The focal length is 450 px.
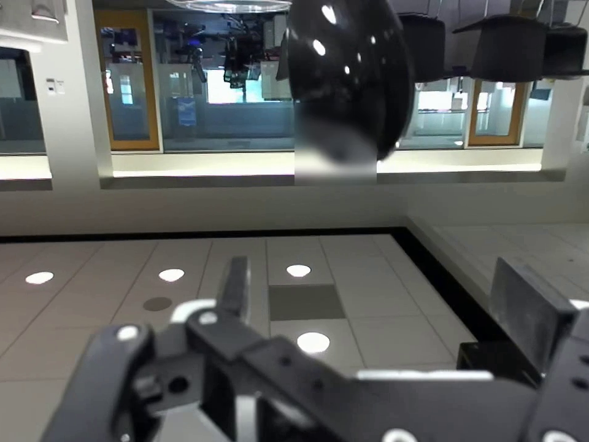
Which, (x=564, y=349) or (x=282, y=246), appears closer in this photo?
(x=564, y=349)

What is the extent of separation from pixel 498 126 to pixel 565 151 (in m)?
1.455

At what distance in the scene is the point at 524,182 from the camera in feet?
16.805

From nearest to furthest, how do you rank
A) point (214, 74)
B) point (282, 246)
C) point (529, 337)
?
point (529, 337) → point (282, 246) → point (214, 74)

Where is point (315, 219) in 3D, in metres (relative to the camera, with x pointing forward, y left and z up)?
(4.992, -0.232, 0.017)

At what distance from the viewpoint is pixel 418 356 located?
2950 millimetres

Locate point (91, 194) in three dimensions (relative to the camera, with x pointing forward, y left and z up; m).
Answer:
(4.720, 2.147, 0.276)

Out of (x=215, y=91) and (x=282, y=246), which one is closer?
(x=282, y=246)

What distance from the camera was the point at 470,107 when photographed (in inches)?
251.52

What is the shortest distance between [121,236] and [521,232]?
4.386m

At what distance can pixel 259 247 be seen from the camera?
460.6 centimetres

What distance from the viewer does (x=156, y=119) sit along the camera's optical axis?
610.0 centimetres

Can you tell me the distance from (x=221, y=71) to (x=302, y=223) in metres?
2.558

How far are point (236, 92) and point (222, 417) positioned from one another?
636.5cm

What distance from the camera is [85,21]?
4377mm

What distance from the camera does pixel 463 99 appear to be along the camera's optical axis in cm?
640.0

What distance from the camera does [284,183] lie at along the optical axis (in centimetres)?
483.0

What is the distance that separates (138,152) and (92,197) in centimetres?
148.1

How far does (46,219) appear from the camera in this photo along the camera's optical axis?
476.5 cm

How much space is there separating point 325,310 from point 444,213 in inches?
92.41

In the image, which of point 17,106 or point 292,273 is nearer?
point 292,273

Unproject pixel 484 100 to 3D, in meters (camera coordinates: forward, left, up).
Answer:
(6.319, -2.632, 1.667)

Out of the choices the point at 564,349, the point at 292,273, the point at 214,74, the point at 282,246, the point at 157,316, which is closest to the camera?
the point at 564,349
